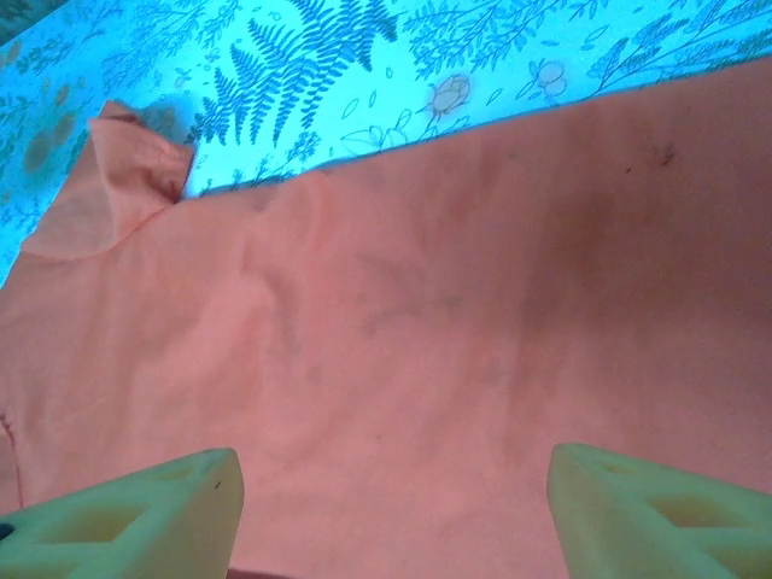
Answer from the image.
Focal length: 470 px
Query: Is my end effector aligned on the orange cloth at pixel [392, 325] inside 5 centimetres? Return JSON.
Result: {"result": true}
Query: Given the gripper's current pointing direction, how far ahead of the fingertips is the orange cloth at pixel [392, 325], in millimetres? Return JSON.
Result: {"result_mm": 112}
